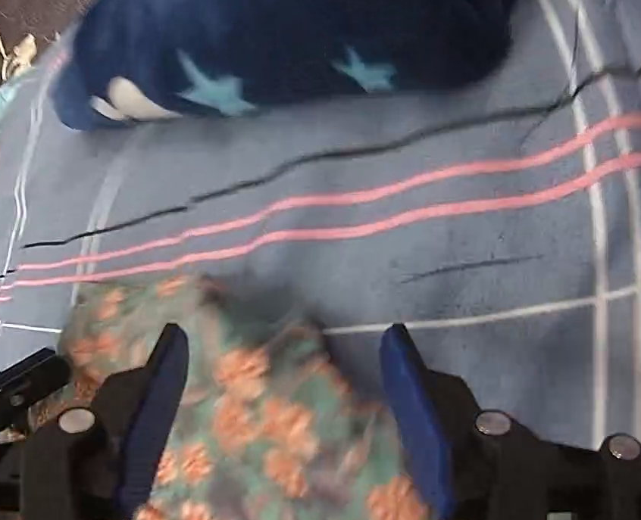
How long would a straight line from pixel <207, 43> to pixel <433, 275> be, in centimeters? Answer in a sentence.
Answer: Measured in 3D, the distance from pixel <207, 43> to pixel <433, 275> is 14 centimeters.
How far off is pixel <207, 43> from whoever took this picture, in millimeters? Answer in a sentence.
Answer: The range from the camera to pixel <207, 43> is 193 millimeters.
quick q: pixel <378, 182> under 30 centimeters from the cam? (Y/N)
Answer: Y
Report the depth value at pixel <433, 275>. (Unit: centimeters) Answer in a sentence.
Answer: The depth of pixel <433, 275> is 15 centimeters.
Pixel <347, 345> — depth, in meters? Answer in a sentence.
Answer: Relative to the camera, pixel <347, 345> sits at a depth of 0.16 meters.
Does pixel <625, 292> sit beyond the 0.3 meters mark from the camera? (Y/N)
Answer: N
